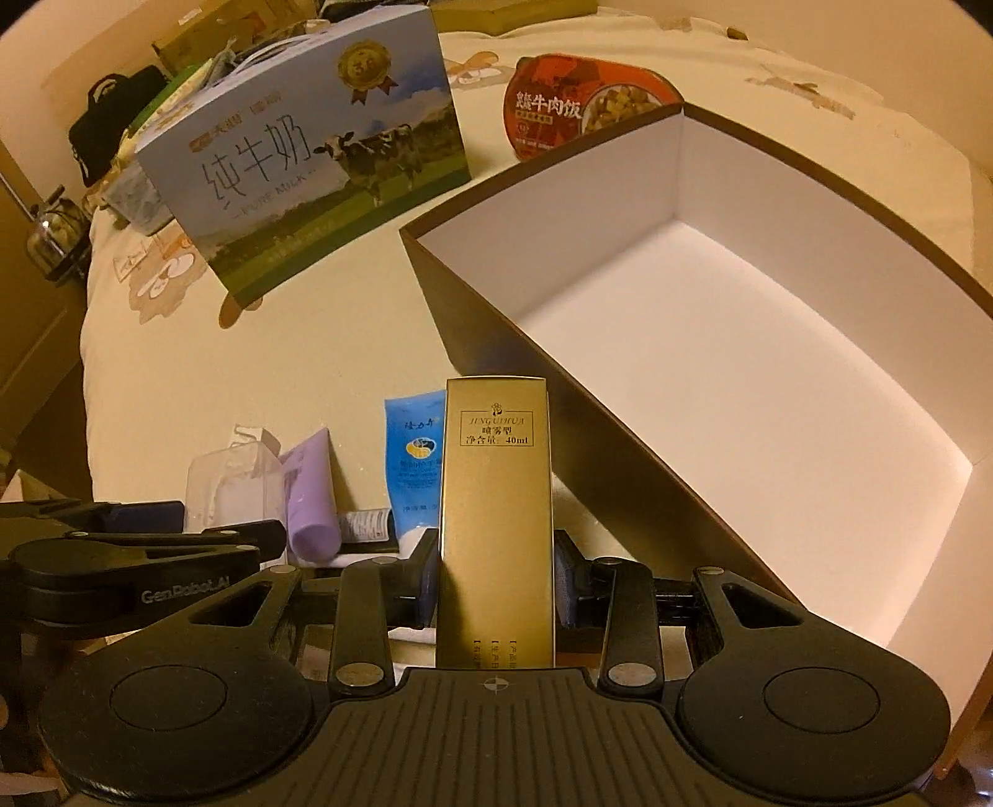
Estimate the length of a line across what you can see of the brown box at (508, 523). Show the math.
Physical span ≈ 3.1 cm
Opposite edges: (440, 522), (551, 524)
Span in the image = √((551 - 440)² + (524 - 522)²) = 111 px
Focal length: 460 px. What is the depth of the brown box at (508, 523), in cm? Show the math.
Depth = focal length · physical span / span in the image = 460 · 3.1 / 111 = 12.8 cm
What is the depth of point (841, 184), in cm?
20.1
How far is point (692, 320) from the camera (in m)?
0.30
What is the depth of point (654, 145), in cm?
27.9
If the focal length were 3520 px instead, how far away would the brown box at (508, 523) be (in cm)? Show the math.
Depth = focal length · physical span / span in the image = 3520 · 3.1 / 111 = 98.3 cm
